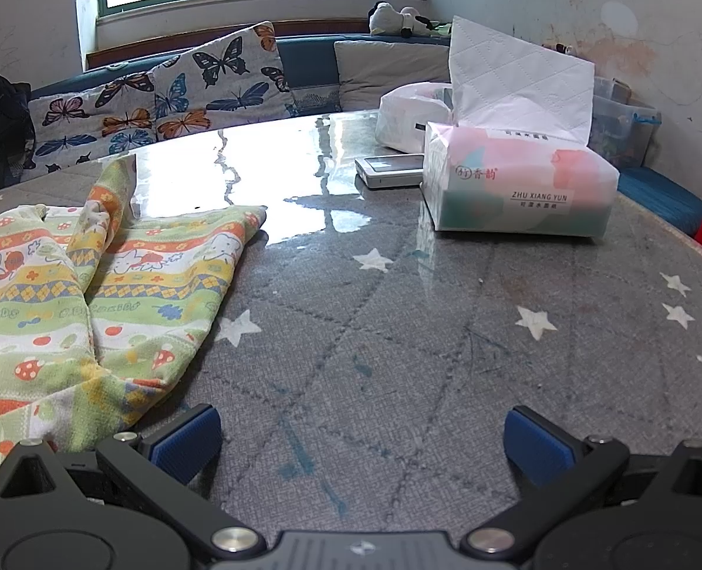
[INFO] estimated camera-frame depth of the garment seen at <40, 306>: 169 mm
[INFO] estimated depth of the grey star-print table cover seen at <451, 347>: 186 mm
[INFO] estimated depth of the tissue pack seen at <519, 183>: 237 mm
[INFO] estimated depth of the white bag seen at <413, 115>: 379 mm
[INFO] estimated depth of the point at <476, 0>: 2091 mm
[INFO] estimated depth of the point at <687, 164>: 1225 mm
